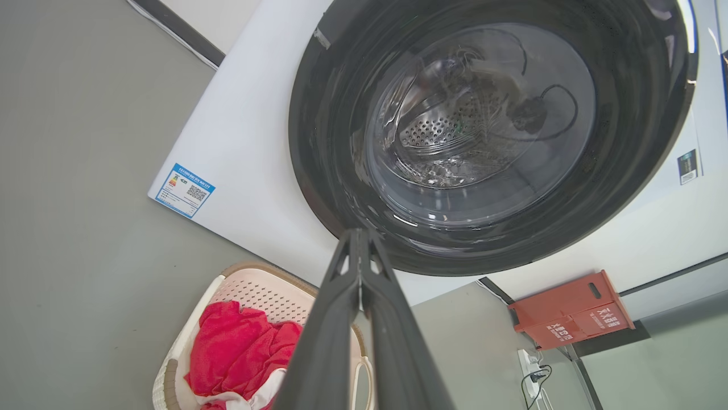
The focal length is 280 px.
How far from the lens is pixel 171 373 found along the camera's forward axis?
0.29m

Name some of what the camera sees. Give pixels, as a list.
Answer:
- basket (249,288)
- power strip (532,372)
- red box (575,308)
